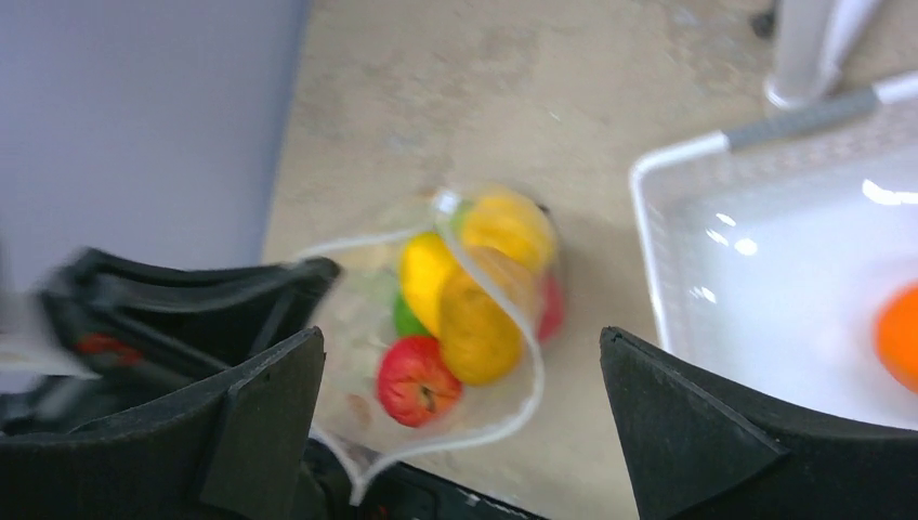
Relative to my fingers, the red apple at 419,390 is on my left.
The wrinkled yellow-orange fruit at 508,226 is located 7.4 in from the end effector's fingertips.
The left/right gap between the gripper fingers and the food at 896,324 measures 10.1 in to the right.
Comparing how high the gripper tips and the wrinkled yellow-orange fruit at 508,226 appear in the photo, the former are lower.
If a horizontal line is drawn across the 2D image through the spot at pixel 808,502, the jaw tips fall above it.
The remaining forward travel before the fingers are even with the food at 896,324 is 3.2 in.
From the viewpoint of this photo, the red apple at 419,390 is 13.0 in away.
